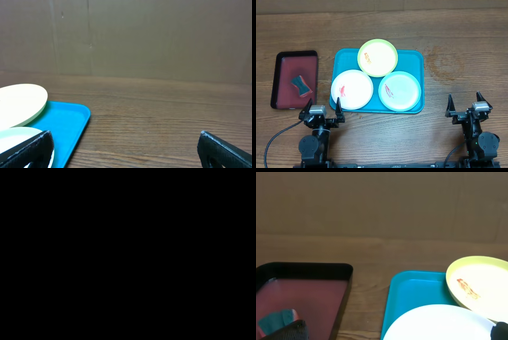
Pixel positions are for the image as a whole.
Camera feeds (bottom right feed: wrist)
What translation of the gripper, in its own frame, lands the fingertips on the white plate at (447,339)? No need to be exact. The white plate at (447,339) is 7 centimetres to the right, 15 centimetres down and 13 centimetres forward.
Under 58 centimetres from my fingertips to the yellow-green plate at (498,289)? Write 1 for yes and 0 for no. 1
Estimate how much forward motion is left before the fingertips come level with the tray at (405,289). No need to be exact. Around 26 centimetres forward.
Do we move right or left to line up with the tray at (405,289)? I'd say right.
